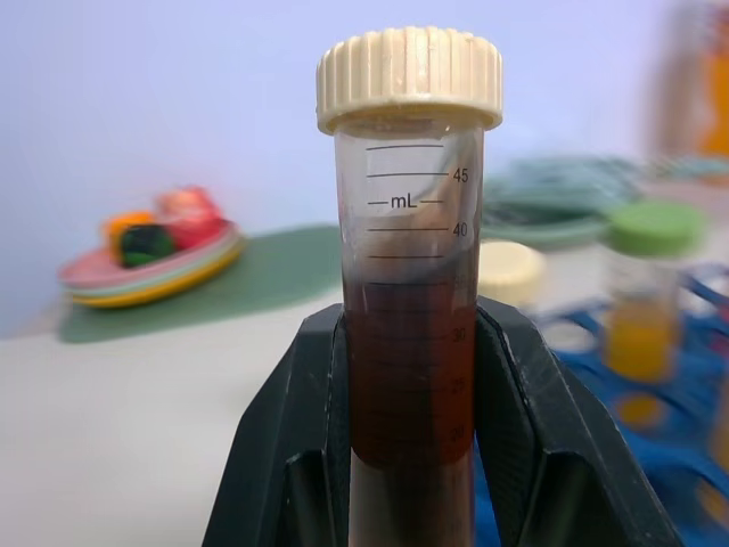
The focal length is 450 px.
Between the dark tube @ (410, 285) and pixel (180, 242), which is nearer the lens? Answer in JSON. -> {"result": "dark tube @ (410, 285)"}
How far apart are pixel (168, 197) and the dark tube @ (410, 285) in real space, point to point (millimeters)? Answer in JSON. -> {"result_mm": 562}
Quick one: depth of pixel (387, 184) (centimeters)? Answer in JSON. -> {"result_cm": 7.3}
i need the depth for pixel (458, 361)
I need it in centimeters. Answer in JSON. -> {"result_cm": 7.9}
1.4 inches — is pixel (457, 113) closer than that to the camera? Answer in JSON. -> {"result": false}
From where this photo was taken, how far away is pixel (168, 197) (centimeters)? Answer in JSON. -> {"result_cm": 56.6}
